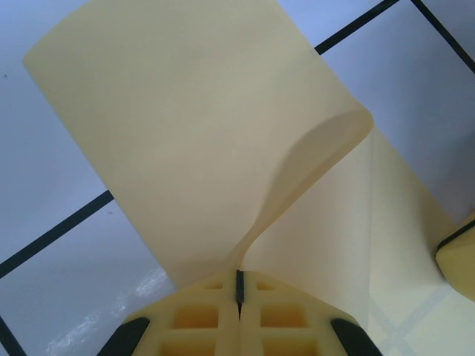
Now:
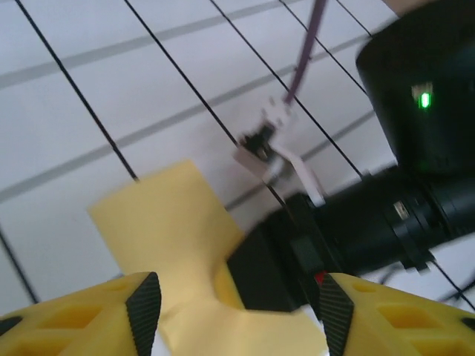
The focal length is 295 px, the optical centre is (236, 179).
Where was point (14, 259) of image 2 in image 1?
out of view
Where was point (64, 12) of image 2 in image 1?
out of view
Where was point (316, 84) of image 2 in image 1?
out of view
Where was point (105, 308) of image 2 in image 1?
on the gripper
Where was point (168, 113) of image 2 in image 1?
out of view
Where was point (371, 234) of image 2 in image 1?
out of view
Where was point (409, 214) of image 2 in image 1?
out of view
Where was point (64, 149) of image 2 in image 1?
out of view
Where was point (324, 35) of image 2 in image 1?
out of view
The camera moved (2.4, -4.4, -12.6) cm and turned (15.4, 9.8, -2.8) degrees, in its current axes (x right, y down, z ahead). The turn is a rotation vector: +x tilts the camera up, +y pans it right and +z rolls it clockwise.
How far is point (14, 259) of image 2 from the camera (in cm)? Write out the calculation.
Same point in image 1: out of view, so can't triangulate
Depth by eye ≈ 20.0 cm
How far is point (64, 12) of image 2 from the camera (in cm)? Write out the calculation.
Same point in image 1: out of view, so can't triangulate
Depth by eye ≈ 29.7 cm
